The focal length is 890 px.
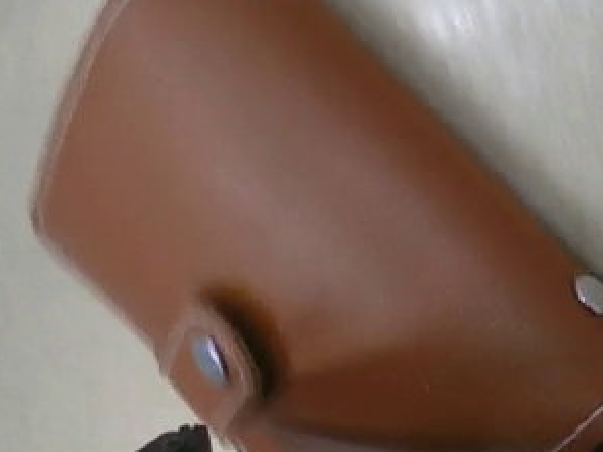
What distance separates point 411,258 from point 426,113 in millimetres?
23

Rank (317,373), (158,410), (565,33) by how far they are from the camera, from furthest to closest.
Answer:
(158,410)
(317,373)
(565,33)

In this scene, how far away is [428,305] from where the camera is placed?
0.432ft

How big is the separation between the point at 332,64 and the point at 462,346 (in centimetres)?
4.7

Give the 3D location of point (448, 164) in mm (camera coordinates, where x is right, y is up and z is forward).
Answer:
(22, 9, 132)

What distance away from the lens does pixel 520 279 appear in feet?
0.412

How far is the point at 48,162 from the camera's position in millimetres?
171

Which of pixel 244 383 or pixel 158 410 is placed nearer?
pixel 244 383

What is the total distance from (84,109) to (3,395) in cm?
13.9

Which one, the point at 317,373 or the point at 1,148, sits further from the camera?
the point at 1,148

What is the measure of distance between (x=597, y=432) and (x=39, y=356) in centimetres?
16.8

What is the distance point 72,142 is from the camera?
6.48 inches

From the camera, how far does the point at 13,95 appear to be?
0.214 metres

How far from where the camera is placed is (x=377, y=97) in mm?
136

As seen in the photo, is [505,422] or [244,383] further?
[244,383]

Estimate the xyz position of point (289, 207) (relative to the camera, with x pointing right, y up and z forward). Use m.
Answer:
(-0.002, 0.003, 0.141)

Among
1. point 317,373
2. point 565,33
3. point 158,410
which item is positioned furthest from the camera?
point 158,410

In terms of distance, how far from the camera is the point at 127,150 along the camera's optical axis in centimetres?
15.7

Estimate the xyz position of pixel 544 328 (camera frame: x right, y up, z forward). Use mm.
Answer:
(35, -15, 124)

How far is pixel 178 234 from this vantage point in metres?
0.156

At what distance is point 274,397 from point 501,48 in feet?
0.227

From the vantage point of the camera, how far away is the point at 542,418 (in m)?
0.127

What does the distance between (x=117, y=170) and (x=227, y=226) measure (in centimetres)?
2.5
